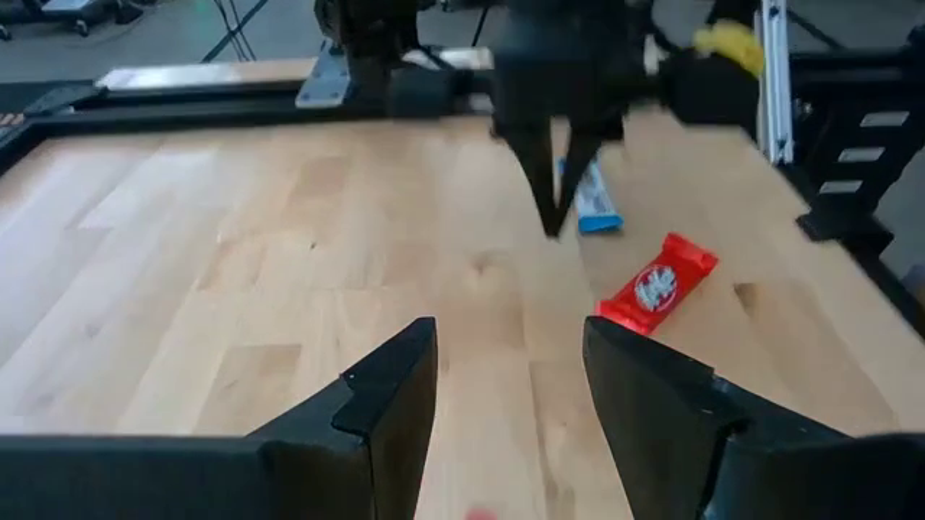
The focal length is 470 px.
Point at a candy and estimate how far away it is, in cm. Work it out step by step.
Location: (651, 296)
Edges: (642, 270), (677, 305)
Apparent span = √((677 - 642)² + (305 - 270)²) = 49 px
Actual span ≈ 3.0 cm
Distance = focal length · actual span / apparent span = 470 · 3.0 / 49 = 28.8 cm
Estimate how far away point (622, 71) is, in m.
0.200
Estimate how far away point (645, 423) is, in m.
0.077
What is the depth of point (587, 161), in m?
0.260
